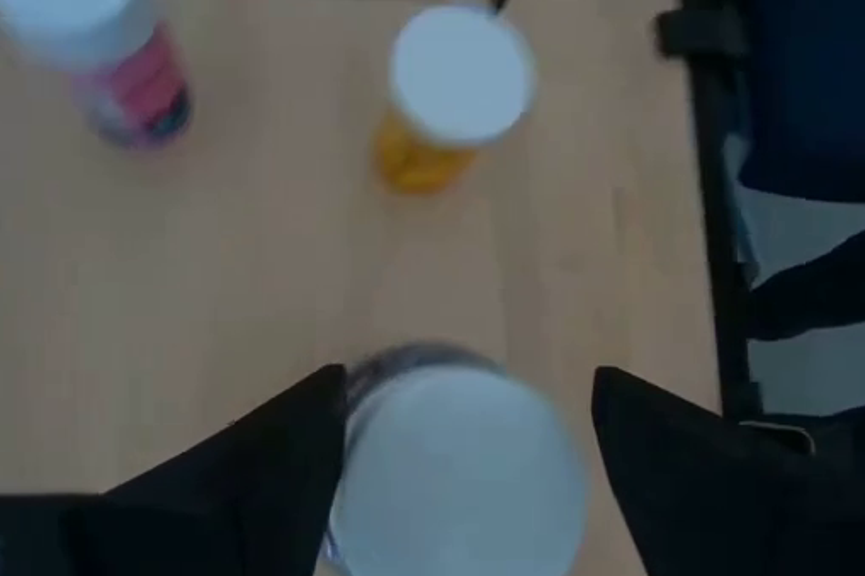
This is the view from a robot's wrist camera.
Which has fewer pixel columns between it and the image's left edge: the bottle near column 87, row 31 or the cap near column 461, row 55?
the bottle
If the photo were cut along a vertical line running between the bottle near column 87, row 31 and the cap near column 461, row 55, which piece would hold the cap near column 461, row 55, the left or right one?
right
